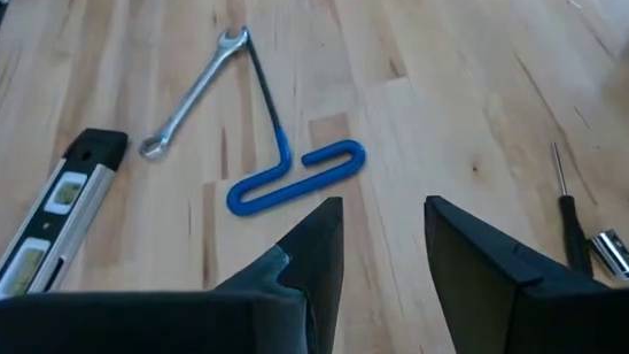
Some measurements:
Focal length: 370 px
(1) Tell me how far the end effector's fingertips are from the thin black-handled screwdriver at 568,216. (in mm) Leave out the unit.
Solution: 181
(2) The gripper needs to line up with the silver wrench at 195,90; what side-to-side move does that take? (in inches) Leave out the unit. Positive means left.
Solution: +5.7
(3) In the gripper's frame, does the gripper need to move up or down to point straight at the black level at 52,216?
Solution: down
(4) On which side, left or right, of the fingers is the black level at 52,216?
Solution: left
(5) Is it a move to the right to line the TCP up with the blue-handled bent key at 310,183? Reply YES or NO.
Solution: NO.
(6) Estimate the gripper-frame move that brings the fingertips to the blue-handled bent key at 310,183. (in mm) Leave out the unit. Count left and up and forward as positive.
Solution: +40, -60, +143
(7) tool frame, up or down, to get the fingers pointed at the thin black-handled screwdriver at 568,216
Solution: down
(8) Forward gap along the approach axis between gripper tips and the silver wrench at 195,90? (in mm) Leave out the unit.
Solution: 219
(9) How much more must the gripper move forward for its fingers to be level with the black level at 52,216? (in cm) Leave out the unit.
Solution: 13.8
